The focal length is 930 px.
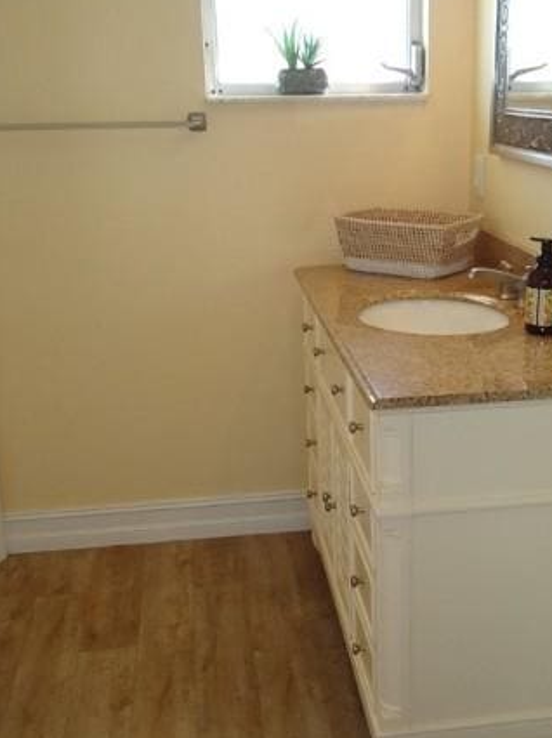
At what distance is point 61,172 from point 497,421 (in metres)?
1.56

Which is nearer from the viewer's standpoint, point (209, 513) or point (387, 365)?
point (387, 365)

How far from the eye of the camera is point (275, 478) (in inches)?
116

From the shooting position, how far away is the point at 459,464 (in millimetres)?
1620

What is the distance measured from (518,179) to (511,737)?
1.33m

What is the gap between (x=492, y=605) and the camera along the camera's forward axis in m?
1.71

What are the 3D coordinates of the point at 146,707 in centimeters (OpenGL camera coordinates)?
(-29, -77, -216)

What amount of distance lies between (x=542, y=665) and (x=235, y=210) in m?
1.53

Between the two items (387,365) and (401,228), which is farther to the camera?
(401,228)

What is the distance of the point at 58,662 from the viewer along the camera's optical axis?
236 cm

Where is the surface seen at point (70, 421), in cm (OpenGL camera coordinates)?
(-61, -16, -285)

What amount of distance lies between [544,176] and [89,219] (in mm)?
1272

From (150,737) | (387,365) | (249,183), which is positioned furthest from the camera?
(249,183)

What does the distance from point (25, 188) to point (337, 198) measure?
2.87 ft

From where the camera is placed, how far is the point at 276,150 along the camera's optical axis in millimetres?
2666

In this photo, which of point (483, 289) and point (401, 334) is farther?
point (483, 289)

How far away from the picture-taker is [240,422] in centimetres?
289

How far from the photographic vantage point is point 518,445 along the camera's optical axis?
1.62m

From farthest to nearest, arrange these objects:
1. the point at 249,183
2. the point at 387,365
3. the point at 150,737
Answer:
1. the point at 249,183
2. the point at 150,737
3. the point at 387,365

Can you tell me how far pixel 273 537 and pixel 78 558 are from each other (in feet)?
1.94

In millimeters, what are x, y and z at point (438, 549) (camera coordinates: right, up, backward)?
(294, -326, -1662)

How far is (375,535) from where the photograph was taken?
166 cm

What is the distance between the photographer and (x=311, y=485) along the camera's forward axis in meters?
2.69
